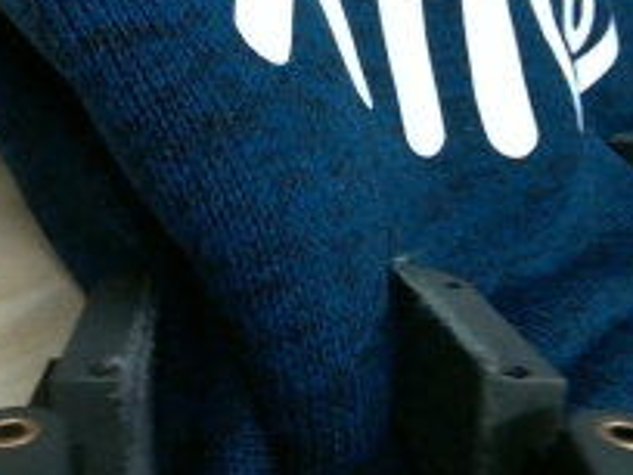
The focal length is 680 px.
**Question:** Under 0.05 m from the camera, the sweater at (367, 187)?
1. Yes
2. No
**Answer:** 2. No

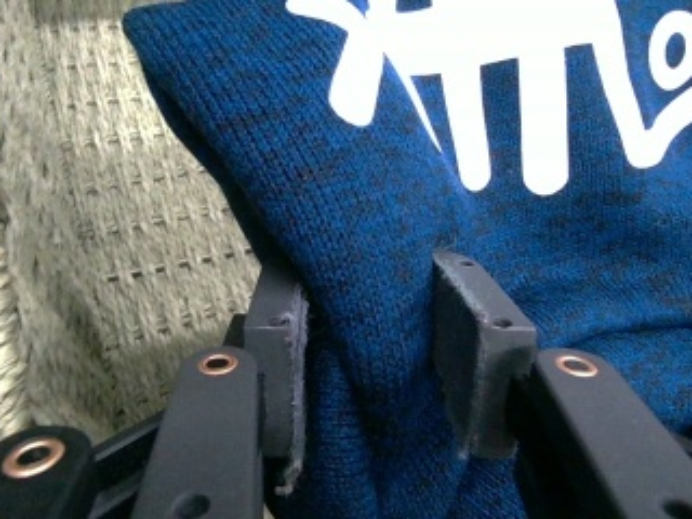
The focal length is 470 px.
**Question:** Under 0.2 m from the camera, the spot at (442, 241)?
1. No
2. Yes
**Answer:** 2. Yes

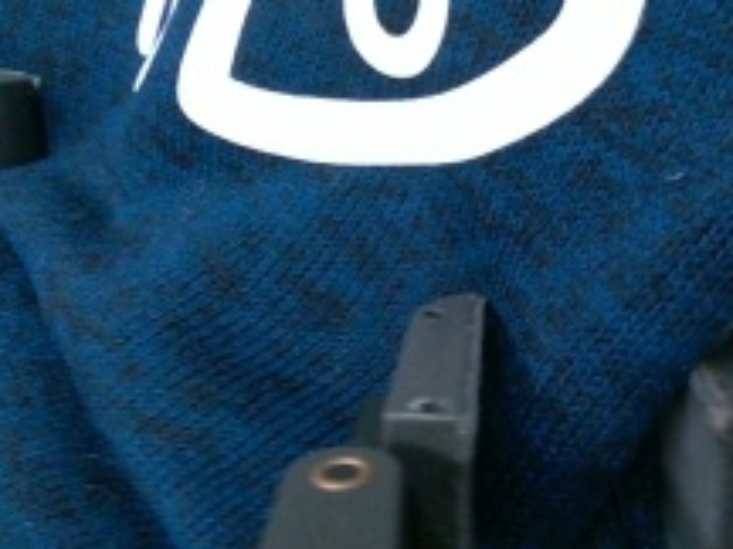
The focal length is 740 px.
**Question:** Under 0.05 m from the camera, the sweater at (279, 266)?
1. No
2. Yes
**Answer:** 1. No

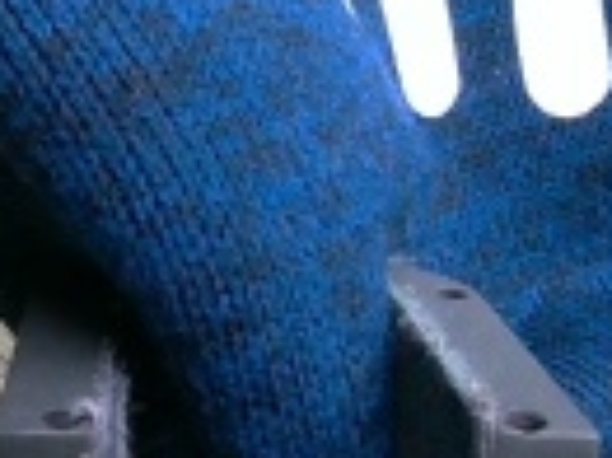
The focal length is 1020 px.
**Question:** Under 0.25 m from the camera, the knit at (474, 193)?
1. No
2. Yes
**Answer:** 2. Yes

